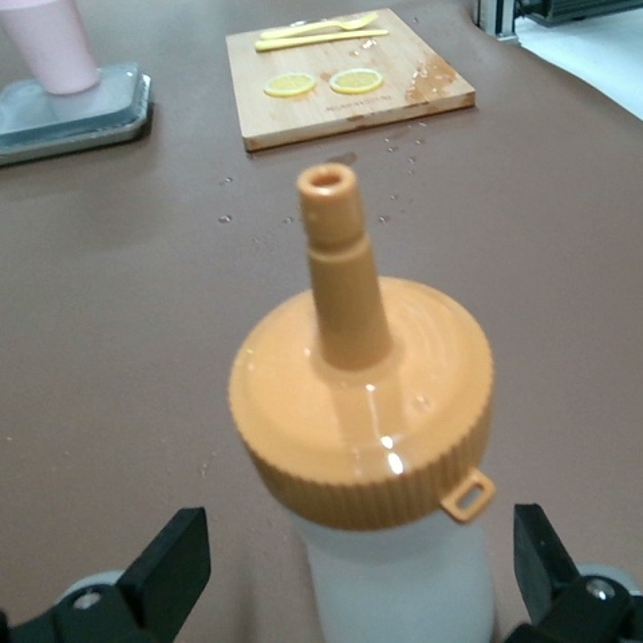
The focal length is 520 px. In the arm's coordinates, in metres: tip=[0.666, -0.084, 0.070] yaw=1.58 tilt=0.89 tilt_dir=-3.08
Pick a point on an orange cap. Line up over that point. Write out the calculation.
Orange cap: pixel (362, 402)
Where the gripper would land: (362, 512)
Error right in the picture ≈ 0.010 m
Error up in the picture ≈ -0.017 m, ignoring height (the point only appears above the landing spot because of the viewpoint)
Picture right, in the arm's axes = (cos(yaw), sin(yaw)) = (cos(1.58), sin(1.58)) = (-0.009, 1.000)
Picture up, in the arm's axes = (-sin(yaw), cos(yaw)) = (-1.000, -0.009)
Move = error right × picture right + error up × picture up = 0.010 × (-0.009, 1.000) + (-0.017) × (-1.000, -0.009) = (0.017, 0.010) m
Target = tip + move = (0.666, -0.084) + (0.017, 0.010) = (0.683, -0.074) m
Length of the move = √(0.017² + 0.010²) = 0.01972 m
Lined up before the move (within 0.02 m)? 0.01972 < 0.02, so yes
